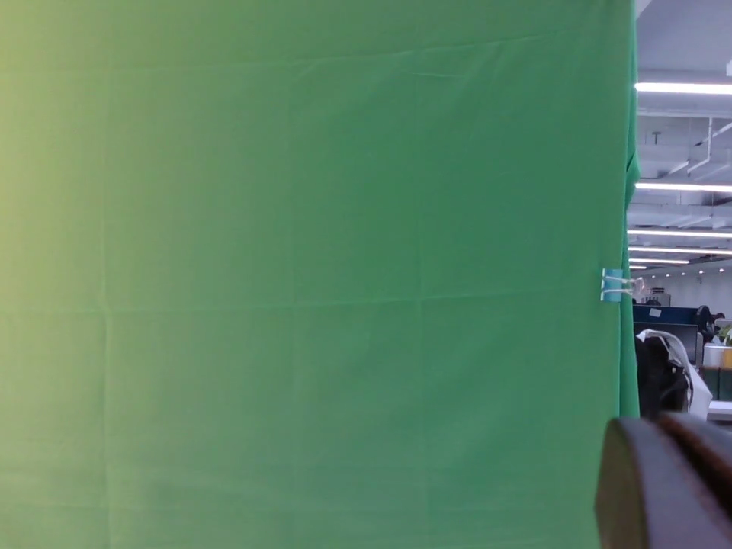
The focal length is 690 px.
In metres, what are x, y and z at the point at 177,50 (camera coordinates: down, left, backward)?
(-0.222, 0.186, -0.704)

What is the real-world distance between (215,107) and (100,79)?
0.387ft

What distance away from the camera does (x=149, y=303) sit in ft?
2.291

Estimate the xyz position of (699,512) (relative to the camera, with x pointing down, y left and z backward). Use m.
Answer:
(0.029, -0.040, -0.081)

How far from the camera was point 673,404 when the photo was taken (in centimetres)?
218.4

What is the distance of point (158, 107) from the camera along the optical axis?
2.308 ft

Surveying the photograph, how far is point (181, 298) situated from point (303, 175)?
0.171m

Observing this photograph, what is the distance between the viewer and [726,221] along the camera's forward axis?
5819 mm

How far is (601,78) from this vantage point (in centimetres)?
67.0

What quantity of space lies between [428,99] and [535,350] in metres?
0.269

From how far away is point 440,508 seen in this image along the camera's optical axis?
67.3cm

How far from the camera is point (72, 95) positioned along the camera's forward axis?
71.0 cm

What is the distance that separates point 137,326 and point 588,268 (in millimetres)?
448

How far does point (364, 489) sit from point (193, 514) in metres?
0.170

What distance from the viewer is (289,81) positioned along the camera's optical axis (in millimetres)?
695

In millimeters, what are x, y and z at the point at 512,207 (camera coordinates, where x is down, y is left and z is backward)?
(-67, -145, -675)

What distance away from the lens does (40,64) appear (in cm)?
71.4

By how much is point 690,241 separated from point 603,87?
19.418ft
